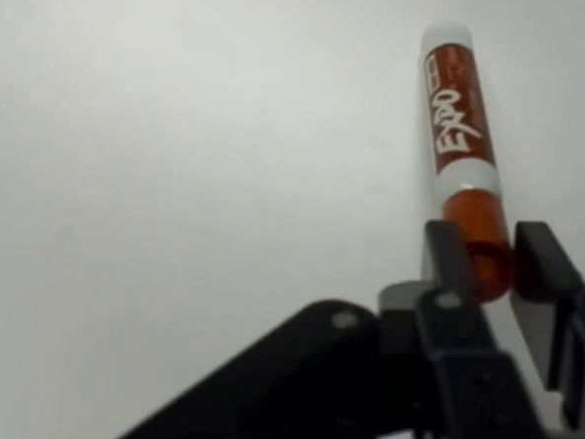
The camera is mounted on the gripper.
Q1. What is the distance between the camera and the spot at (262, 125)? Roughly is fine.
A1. 0.26 m

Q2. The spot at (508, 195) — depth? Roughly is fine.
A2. 0.24 m

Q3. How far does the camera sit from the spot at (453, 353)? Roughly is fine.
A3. 0.11 m

